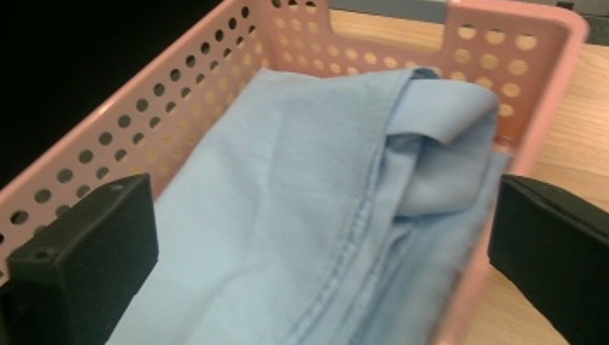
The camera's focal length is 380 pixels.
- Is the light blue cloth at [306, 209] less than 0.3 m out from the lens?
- Yes
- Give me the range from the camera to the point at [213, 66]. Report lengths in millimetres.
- About 267 mm
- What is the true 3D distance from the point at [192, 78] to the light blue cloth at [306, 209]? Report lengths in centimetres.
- About 12.3 cm
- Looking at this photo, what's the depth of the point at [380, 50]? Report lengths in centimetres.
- About 25.3 cm
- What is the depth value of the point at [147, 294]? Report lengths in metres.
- About 0.214 m
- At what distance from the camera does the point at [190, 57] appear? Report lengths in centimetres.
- About 25.0 cm
